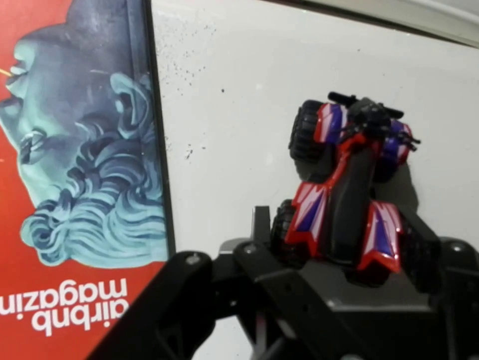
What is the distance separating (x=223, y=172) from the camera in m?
0.193

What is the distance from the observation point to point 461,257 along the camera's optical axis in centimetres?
11.3

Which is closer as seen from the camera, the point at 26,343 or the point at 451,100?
the point at 26,343

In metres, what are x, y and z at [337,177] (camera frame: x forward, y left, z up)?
(0.150, -0.041, 0.001)

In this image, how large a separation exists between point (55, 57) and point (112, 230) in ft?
0.305

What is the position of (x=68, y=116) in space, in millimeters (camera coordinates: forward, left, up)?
(188, 84, 31)

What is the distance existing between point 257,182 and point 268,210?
39 millimetres

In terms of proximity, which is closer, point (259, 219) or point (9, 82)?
point (259, 219)

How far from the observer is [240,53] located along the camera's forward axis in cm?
20.4

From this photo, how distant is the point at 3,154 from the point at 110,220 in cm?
6.1

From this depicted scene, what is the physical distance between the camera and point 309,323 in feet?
0.265

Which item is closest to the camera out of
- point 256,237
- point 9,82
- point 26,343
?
point 256,237

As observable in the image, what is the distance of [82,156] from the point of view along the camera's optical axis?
185mm

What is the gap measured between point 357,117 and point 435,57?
91 millimetres

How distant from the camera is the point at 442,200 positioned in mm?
190

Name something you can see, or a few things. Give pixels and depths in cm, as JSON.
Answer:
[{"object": "car", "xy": [351, 200], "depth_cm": 14.2}]

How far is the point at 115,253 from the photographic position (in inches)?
6.96

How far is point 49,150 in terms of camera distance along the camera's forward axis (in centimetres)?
18.6
